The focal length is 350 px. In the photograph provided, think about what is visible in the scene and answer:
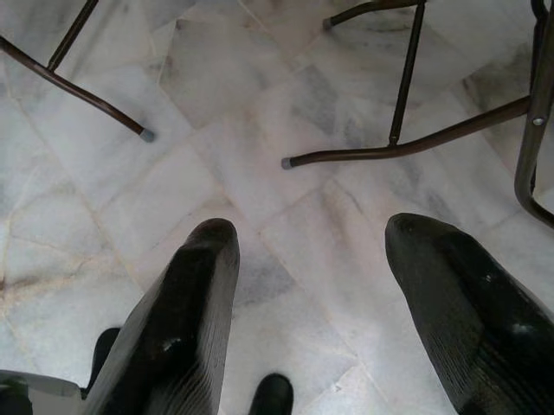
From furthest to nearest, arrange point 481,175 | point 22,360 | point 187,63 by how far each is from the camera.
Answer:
point 187,63 > point 481,175 > point 22,360

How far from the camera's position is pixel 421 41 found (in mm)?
887

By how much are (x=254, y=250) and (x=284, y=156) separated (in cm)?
22.4

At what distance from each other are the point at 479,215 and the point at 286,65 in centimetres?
56.8

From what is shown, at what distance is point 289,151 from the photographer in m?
0.790

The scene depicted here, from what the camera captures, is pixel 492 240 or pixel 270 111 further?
pixel 270 111

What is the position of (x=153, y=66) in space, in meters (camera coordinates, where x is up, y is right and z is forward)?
(0.356, -0.309, 0.873)

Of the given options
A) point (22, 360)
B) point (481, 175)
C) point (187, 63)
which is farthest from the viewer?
point (187, 63)

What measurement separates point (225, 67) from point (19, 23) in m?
0.571

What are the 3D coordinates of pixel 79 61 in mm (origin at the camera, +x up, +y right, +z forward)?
(372, -502, 881)

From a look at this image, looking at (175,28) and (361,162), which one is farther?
(175,28)

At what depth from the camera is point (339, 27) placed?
0.902 m

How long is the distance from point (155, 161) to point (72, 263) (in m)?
0.272

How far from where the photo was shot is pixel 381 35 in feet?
2.929

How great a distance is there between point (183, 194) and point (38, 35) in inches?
24.18

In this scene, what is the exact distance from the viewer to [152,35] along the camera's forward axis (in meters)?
0.902

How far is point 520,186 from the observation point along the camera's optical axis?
1.806ft

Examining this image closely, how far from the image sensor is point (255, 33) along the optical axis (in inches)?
35.45

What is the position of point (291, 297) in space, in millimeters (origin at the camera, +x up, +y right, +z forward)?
(-177, 29, 684)

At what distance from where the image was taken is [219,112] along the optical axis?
0.828 metres

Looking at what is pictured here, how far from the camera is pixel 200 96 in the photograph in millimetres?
843

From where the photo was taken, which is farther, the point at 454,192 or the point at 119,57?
the point at 119,57

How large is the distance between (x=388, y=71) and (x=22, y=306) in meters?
0.960
